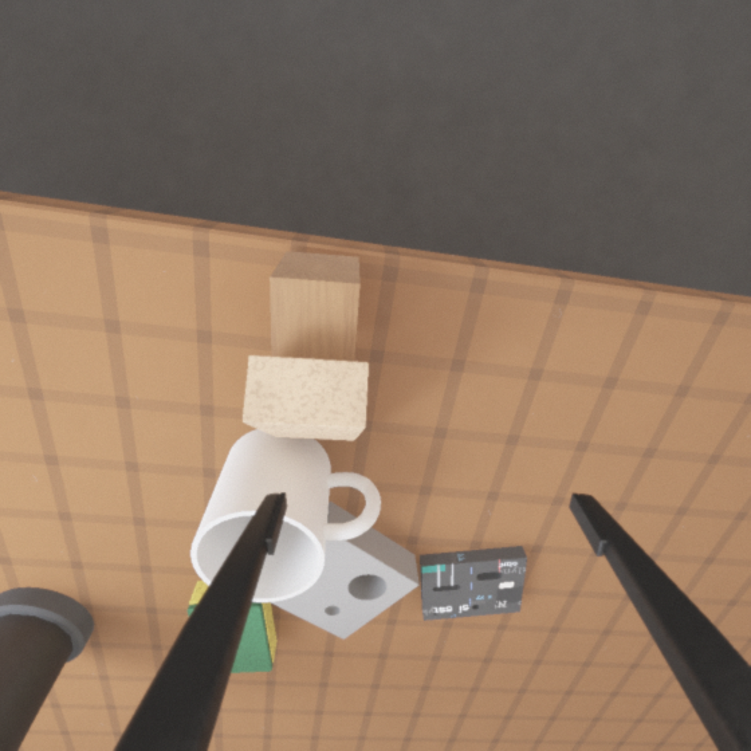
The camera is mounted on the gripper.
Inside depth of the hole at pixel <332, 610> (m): 0.007 metres
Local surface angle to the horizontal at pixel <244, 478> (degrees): 90°
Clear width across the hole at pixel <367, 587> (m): 0.033 metres
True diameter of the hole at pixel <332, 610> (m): 0.013 metres
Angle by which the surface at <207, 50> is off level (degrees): 0°
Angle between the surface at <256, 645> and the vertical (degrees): 90°
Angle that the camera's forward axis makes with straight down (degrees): 28°
